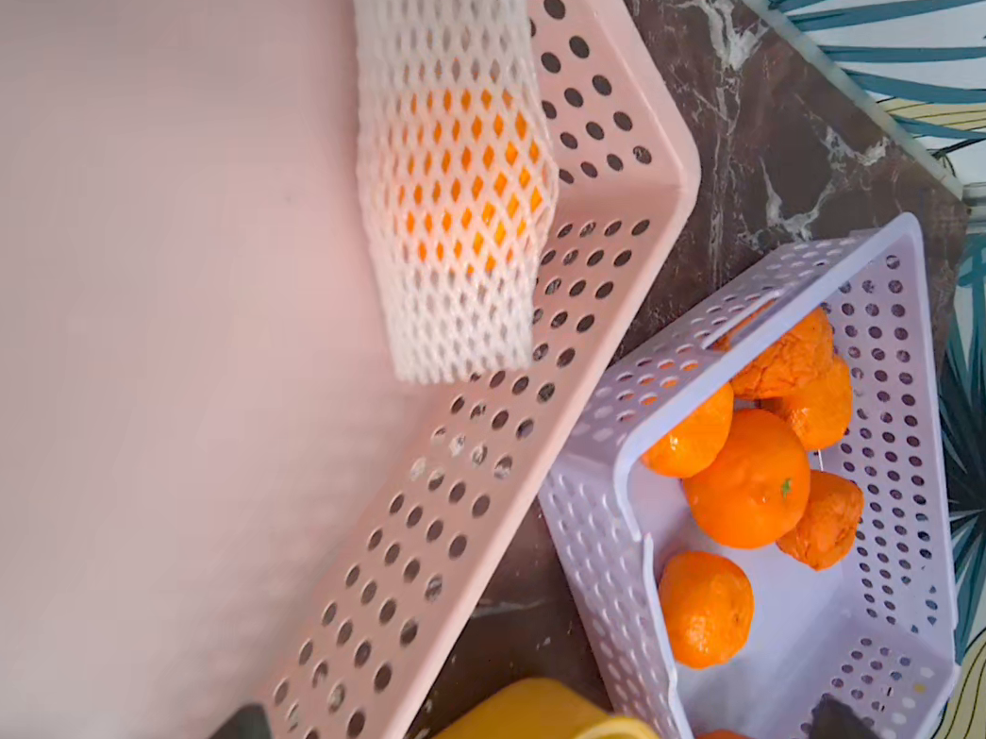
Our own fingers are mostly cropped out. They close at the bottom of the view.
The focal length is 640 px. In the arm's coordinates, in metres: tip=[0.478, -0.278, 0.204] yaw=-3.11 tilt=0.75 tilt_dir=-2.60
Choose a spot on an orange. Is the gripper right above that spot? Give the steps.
Orange: pixel (750, 495)
Spot straight below the gripper: (229, 467)
Offset right in the picture ≈ 0.241 m
Offset up in the picture ≈ -0.046 m
Picture right, in the arm's axes = (cos(yaw), sin(yaw)) = (cos(-3.11), sin(-3.11)) = (-1.000, -0.032)
Picture up, in the arm's axes = (-sin(yaw), cos(yaw)) = (0.032, -1.000)
Move = offset right × picture right + offset up × picture up = 0.241 × (-1.000, -0.032) + (-0.046) × (0.032, -1.000) = (-0.242, 0.038) m
Target = tip + move = (0.478, -0.278) + (-0.242, 0.038) = (0.236, -0.240) m
Distance to move = √((-0.242)² + 0.038²) = 0.245 m
Lined up (within 0.02 m)? 0.245 ≥ 0.02, so no
